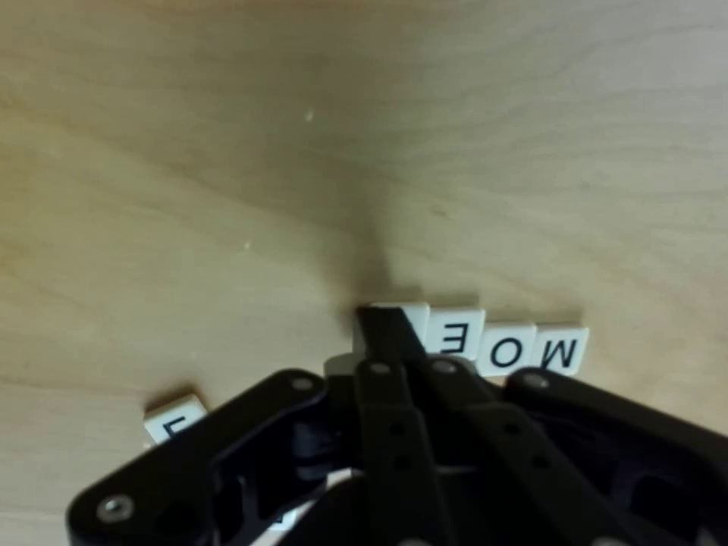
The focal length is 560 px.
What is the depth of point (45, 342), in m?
0.165
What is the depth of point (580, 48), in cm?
14.7
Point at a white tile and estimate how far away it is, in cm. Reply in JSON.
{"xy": [506, 346], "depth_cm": 18.3}
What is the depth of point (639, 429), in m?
0.104
